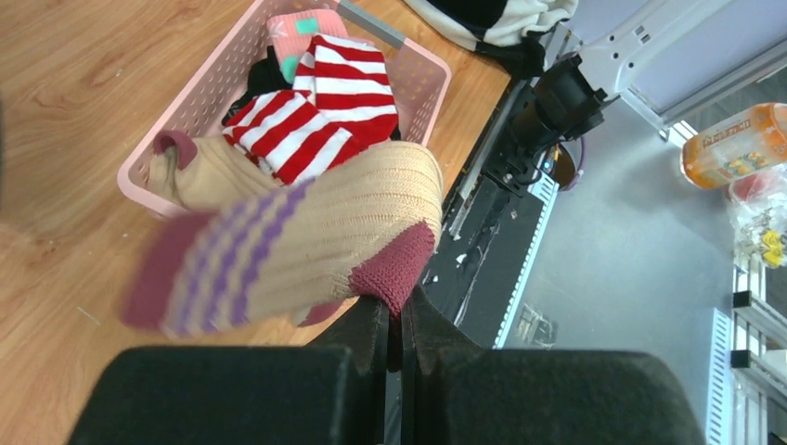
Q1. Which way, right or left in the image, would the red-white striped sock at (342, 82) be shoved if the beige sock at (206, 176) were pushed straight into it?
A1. Right

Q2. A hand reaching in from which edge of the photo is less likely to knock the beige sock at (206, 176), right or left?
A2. Right

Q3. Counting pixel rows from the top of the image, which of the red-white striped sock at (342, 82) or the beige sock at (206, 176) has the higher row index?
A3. The beige sock

